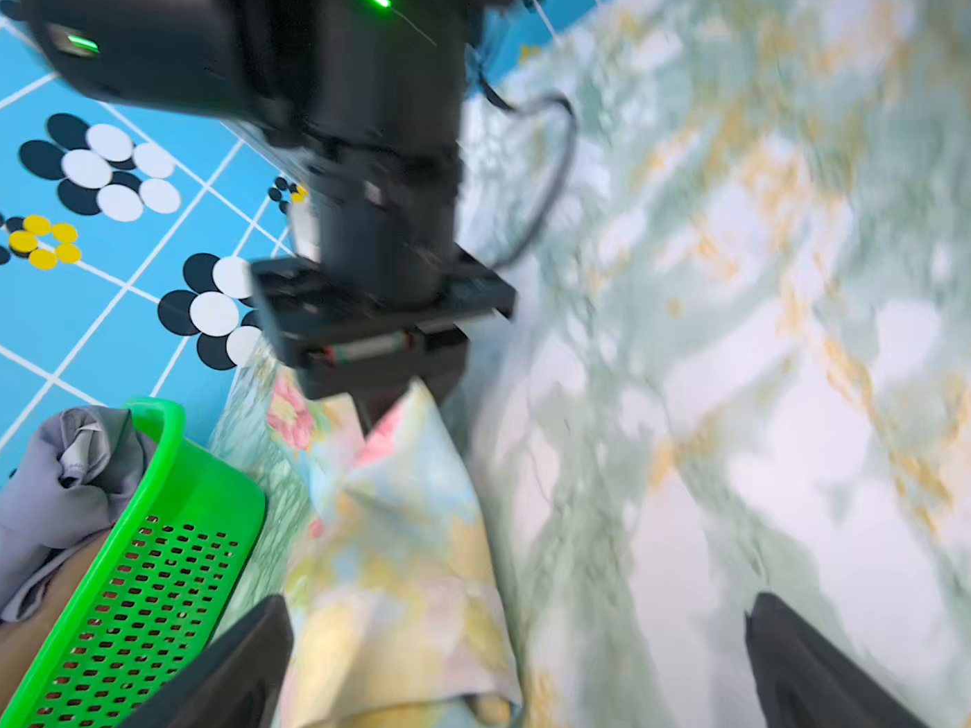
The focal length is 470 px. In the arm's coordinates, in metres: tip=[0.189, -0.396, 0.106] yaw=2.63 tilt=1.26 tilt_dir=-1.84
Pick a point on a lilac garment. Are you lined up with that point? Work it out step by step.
Lilac garment: pixel (67, 494)
Going straight down, the gripper lands at: (684, 678)
Offset right in the picture: about -0.385 m
Offset up in the picture: about 0.126 m
Picture right, in the arm's axes = (cos(yaw), sin(yaw)) = (cos(2.63), sin(2.63)) = (-0.872, 0.490)
Picture up, in the arm's axes = (-sin(yaw), cos(yaw)) = (-0.490, -0.872)
Move = offset right * picture right + offset up * picture up = -0.385 * (-0.872, 0.490) + 0.126 * (-0.490, -0.872) = (0.274, -0.299) m
New position = tip + move = (0.189, -0.396) + (0.274, -0.299) = (0.463, -0.695) m
Distance to move = sqrt(0.274^2 + (-0.299)^2) = 0.406 m
Lined up (within 0.02 m)? 0.406 >= 0.02, so no
